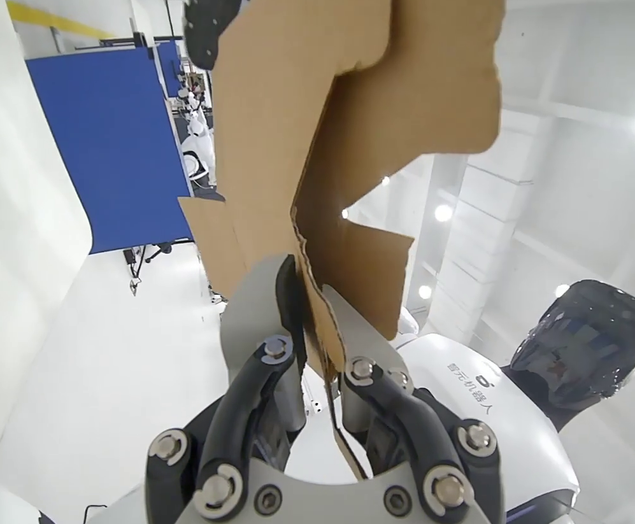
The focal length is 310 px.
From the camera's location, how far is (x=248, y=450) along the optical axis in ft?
0.212

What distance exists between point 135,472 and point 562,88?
20.308ft

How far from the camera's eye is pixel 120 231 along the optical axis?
1155 millimetres

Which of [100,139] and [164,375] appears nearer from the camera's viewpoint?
[100,139]

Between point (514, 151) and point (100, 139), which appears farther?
point (514, 151)

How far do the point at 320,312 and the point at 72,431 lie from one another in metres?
2.040

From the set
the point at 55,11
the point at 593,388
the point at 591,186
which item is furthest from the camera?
the point at 591,186

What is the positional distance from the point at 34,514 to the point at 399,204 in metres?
6.670

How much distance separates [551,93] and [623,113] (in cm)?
101.1

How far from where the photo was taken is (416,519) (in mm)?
51

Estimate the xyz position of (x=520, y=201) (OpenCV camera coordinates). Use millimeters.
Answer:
(3225, -975, 4716)

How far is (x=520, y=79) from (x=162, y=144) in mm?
5385

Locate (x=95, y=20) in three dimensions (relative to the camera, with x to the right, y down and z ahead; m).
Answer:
(-2.158, -2.345, 3.018)

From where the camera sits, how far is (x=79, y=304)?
1902 mm

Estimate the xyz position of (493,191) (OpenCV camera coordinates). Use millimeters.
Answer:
(2939, -1175, 4989)

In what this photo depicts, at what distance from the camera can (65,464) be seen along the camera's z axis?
1344 millimetres

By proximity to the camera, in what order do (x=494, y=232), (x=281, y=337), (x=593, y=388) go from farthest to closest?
(x=494, y=232) > (x=593, y=388) > (x=281, y=337)

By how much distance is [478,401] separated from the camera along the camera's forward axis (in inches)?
13.54

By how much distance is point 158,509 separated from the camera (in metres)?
0.057

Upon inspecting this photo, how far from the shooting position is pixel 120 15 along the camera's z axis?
12.631ft

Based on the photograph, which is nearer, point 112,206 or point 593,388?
point 593,388

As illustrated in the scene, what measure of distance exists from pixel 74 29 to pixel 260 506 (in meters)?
3.657

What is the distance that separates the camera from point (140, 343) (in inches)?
104.79
